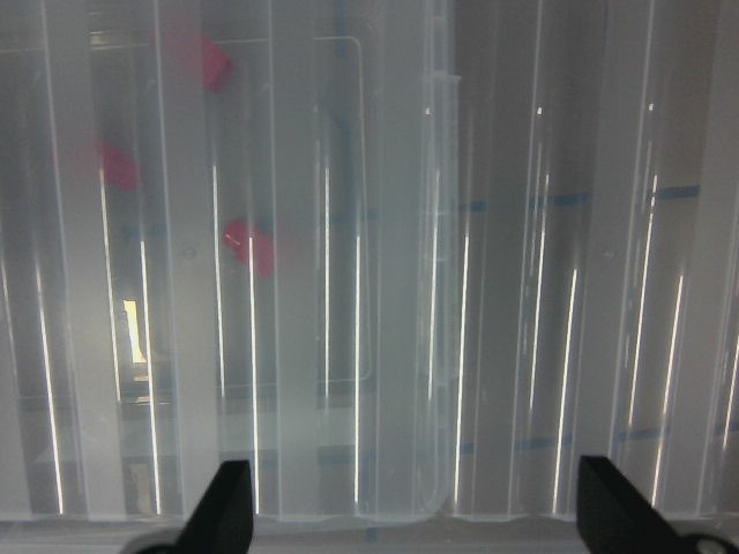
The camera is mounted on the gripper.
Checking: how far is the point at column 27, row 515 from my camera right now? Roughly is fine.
Around 34 cm.

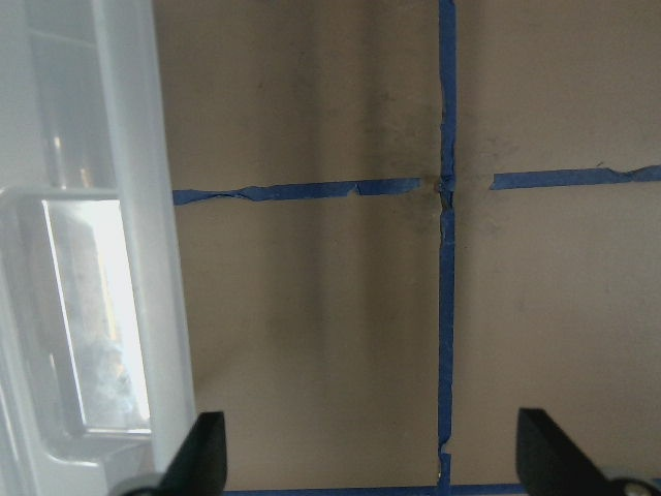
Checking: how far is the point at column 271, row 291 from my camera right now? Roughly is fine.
Around 33 cm.

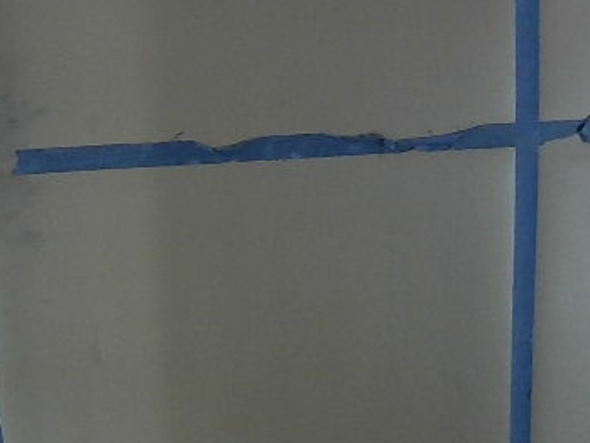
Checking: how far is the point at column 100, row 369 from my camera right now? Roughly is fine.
Around 35 cm.

